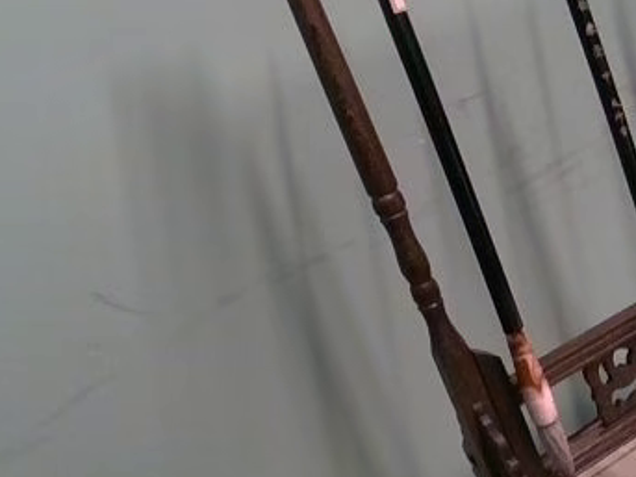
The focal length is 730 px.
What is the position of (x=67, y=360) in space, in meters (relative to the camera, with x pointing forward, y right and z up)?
(0.355, -0.117, -0.058)

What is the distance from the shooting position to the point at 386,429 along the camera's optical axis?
1.308 feet

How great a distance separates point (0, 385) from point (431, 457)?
223mm

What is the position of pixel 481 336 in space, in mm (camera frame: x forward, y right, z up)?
(403, 92, -55)

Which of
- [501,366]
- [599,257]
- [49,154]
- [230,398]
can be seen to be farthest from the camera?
[599,257]

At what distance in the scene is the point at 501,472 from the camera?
0.886 ft

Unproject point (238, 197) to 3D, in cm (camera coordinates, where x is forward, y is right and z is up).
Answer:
(36.6, -3.9, 2.0)

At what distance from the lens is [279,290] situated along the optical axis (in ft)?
1.237

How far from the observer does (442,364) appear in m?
0.272

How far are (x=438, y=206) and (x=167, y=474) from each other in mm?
195

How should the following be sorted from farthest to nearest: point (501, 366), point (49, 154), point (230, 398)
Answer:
point (230, 398) > point (49, 154) > point (501, 366)

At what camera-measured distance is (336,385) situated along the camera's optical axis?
39.0 cm

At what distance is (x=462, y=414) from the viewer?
10.67 inches

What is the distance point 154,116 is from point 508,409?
0.685 ft

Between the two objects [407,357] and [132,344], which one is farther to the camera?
[407,357]

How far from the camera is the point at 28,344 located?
1.150ft

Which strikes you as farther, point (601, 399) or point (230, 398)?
point (230, 398)

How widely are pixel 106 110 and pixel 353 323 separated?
0.161m

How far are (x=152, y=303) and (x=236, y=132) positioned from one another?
9.2cm

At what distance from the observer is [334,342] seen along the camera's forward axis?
388 mm

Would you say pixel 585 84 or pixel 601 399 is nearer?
pixel 601 399

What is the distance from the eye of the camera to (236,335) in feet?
1.229

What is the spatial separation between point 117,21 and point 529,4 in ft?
0.702
